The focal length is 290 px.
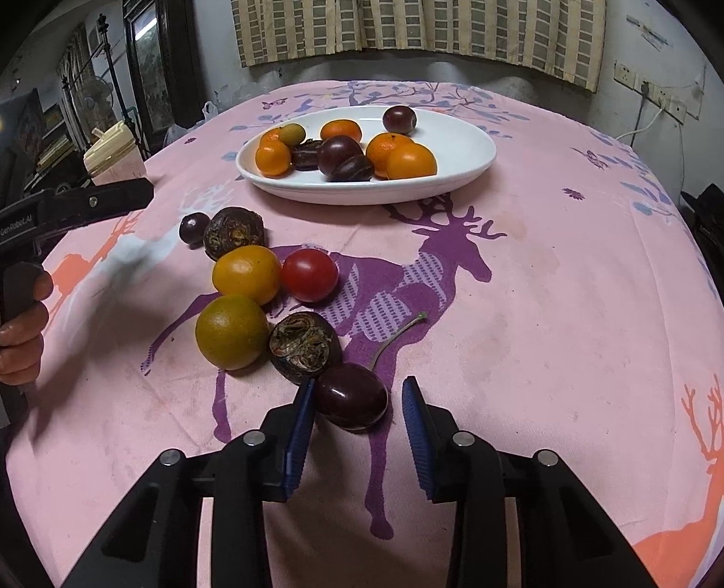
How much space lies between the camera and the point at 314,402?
4.21 inches

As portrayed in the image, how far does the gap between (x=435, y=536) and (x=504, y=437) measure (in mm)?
53

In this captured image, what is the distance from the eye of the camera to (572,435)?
99 millimetres

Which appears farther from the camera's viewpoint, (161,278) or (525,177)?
(525,177)

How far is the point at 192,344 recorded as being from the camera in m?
0.152

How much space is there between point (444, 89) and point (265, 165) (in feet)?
1.514

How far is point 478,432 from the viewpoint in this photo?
0.361ft

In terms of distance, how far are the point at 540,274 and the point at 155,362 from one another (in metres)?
0.256

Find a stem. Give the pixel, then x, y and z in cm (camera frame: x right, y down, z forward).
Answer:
(387,342), at (1.3, 2.5, 14.4)

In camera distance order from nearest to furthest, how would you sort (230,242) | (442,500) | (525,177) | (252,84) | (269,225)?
(442,500)
(230,242)
(269,225)
(525,177)
(252,84)

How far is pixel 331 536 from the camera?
0.279 ft

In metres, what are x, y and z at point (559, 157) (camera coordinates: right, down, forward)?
(0.269, -0.192, 0.293)

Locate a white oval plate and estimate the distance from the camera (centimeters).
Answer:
(466, 148), 26.4 centimeters

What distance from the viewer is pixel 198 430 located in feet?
0.384

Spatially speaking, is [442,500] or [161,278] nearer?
[442,500]

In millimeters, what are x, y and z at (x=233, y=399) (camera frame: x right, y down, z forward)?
(-66, 53, 129)

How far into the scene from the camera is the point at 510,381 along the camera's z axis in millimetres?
123

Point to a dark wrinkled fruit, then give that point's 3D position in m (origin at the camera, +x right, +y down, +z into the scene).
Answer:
[305,347], at (-0.025, 0.024, 0.126)

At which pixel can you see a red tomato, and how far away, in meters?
(310,275), 0.150 meters

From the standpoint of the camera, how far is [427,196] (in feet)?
0.645

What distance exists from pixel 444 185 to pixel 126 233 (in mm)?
335
